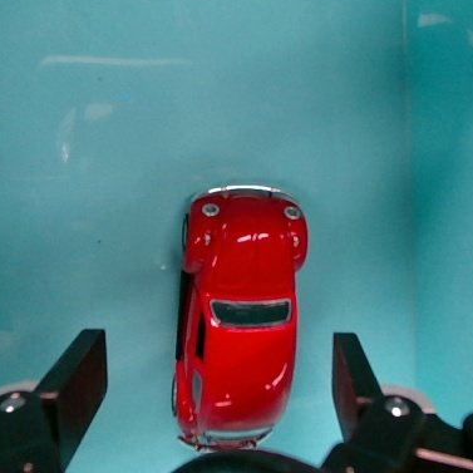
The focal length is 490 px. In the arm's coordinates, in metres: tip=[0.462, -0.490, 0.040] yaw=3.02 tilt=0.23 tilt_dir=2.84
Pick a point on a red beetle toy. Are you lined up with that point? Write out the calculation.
Red beetle toy: pixel (244, 233)
Where the gripper would land: (222, 350)
Offset right in the picture: about 0.008 m
Offset up in the picture: about 0.039 m
Picture right, in the arm's axes = (cos(yaw), sin(yaw)) = (cos(3.02), sin(3.02)) = (-0.993, 0.121)
Picture up, in the arm's axes = (-sin(yaw), cos(yaw)) = (-0.121, -0.993)
Move = offset right * picture right + offset up * picture up = 0.008 * (-0.993, 0.121) + 0.039 * (-0.121, -0.993) = (-0.013, -0.038) m
New position = tip + move = (0.462, -0.490) + (-0.013, -0.038) = (0.449, -0.528) m
Distance to move = sqrt((-0.013)^2 + (-0.038)^2) = 0.040 m
Lined up (within 0.02 m)? 0.040 >= 0.02, so no
